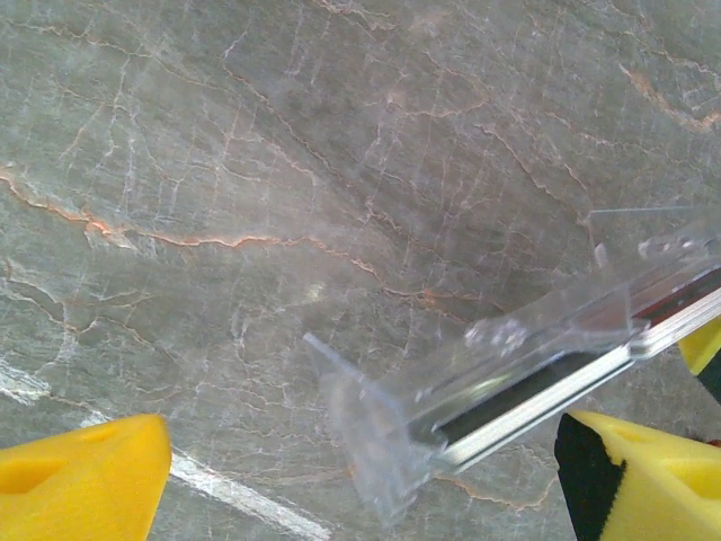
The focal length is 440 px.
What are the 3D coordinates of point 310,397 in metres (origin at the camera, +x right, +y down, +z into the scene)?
(-0.022, 0.063, 0.222)

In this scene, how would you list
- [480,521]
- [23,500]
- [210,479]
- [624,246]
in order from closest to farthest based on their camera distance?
1. [23,500]
2. [210,479]
3. [480,521]
4. [624,246]

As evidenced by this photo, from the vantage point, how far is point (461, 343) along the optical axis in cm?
25.4

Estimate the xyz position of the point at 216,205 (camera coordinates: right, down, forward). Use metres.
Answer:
(-0.062, -0.029, 0.197)

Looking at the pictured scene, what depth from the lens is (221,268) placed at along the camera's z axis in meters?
0.200

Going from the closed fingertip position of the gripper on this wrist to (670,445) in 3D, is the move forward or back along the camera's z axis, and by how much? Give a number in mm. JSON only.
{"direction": "back", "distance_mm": 21}

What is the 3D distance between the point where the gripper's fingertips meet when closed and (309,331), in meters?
0.127

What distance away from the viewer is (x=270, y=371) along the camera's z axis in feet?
0.699

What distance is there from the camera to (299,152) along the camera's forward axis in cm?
20.9

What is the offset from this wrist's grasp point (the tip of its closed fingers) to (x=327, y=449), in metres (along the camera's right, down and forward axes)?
(-0.016, 0.057, 0.134)

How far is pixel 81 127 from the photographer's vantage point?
17.5 centimetres

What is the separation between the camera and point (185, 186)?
0.191m

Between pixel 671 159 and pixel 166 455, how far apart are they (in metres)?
0.361

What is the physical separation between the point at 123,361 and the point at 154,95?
0.371 ft

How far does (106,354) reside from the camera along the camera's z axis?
0.185 meters

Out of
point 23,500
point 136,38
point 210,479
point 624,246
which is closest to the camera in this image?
point 23,500

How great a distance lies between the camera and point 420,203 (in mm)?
236

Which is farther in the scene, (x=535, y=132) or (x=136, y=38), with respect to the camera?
(x=535, y=132)

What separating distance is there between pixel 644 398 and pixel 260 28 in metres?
0.348

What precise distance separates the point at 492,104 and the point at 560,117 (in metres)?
0.051

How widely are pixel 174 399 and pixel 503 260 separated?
190mm

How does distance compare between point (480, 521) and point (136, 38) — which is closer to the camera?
point (136, 38)

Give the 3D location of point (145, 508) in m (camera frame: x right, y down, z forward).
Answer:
(-0.041, 0.046, 0.086)

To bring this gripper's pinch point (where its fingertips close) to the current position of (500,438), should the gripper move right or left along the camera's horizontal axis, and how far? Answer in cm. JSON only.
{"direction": "right", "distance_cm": 4.9}

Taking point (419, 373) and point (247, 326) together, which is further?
point (419, 373)

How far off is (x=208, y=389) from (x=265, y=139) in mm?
117

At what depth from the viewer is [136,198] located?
0.184 metres
